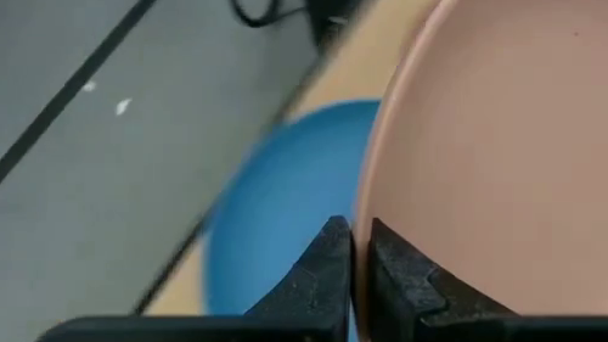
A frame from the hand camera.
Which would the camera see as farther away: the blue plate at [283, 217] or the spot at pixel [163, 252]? the spot at pixel [163, 252]
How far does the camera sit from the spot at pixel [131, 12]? 1.52 meters
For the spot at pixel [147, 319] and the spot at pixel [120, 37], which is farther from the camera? the spot at pixel [120, 37]
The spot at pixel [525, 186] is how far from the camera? 0.14 meters
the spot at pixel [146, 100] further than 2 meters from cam no
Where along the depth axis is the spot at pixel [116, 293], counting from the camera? 1.23 meters
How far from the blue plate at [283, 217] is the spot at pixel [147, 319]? 0.22 meters
